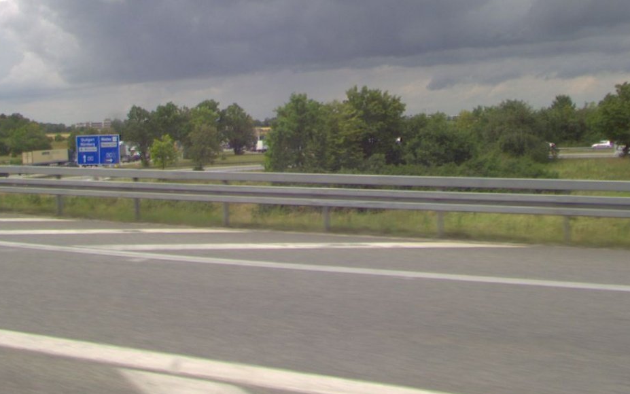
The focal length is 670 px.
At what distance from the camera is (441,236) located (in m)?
11.5

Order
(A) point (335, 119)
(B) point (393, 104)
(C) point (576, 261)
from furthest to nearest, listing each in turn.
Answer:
(B) point (393, 104), (A) point (335, 119), (C) point (576, 261)

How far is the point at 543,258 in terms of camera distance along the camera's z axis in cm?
925

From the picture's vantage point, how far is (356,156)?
61094mm

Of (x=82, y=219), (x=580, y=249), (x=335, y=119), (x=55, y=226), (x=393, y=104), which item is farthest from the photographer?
(x=393, y=104)

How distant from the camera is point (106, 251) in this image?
9099mm

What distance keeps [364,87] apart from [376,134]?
5.00 m

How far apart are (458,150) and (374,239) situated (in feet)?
182

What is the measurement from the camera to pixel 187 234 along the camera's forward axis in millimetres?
11075

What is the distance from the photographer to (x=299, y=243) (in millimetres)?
10183

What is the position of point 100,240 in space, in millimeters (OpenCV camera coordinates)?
(-3311, 639, 10226)

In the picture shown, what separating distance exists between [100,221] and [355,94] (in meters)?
53.2

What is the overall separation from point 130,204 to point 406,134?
175ft

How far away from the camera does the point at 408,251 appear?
9619 mm

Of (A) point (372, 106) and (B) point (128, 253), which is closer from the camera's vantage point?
(B) point (128, 253)

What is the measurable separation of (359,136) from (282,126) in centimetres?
869

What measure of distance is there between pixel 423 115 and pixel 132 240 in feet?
196

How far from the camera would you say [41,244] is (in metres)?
9.64

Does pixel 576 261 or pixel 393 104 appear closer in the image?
pixel 576 261

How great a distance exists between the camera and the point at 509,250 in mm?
9898

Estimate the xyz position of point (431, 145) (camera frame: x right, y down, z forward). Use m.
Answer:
(11.02, -4.73, 63.87)

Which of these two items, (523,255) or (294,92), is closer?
(523,255)

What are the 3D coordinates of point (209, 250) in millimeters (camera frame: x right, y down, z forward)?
(-1488, 708, 9385)
